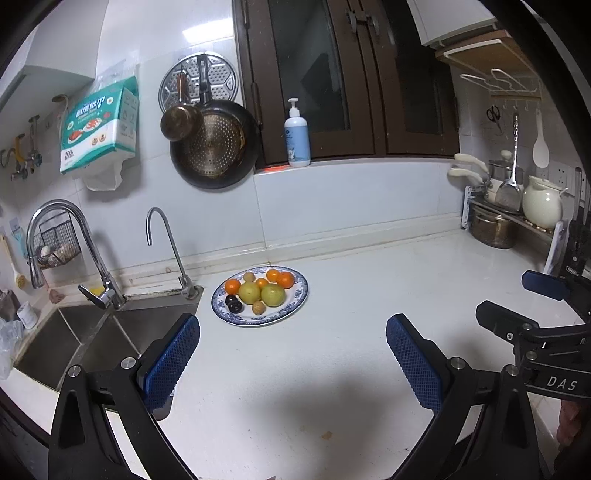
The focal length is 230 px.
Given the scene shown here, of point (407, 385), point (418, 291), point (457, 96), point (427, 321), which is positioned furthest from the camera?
point (457, 96)

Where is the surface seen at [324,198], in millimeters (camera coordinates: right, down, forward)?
(84, -139, 591)

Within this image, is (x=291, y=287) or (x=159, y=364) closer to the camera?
(x=159, y=364)

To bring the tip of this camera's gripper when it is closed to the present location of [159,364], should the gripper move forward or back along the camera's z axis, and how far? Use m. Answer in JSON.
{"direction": "back", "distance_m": 0.062}

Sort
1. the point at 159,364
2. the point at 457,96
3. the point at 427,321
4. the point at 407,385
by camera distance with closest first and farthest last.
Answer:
the point at 159,364, the point at 407,385, the point at 427,321, the point at 457,96

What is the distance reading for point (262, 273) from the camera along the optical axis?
571 millimetres

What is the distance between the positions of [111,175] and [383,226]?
0.775 m

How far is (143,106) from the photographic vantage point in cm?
40.9

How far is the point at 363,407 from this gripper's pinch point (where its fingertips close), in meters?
0.224

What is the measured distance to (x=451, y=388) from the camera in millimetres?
52

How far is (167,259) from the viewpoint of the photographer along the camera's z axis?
599 millimetres

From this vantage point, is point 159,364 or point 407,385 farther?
point 407,385

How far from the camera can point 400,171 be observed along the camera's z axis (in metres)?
0.583

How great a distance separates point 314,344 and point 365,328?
0.096 metres

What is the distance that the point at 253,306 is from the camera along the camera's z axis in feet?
1.434

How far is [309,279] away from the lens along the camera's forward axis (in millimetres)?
539

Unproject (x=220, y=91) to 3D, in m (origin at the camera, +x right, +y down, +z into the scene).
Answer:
(-0.178, -0.389, 0.434)

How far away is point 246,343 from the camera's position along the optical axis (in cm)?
37.3

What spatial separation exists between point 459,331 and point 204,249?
2.103 feet

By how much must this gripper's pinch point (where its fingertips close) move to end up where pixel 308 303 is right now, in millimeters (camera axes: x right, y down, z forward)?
(31, 74, 327)

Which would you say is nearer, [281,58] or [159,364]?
[159,364]

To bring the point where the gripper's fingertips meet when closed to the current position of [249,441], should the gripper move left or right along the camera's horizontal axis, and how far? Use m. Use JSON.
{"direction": "left", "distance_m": 0.055}

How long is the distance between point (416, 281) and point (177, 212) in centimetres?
62.6

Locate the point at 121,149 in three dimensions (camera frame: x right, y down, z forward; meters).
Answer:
(-0.393, -0.231, 0.370)

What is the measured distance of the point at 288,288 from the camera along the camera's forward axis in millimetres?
507

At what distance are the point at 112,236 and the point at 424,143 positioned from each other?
3.466 ft

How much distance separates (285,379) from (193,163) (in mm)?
483
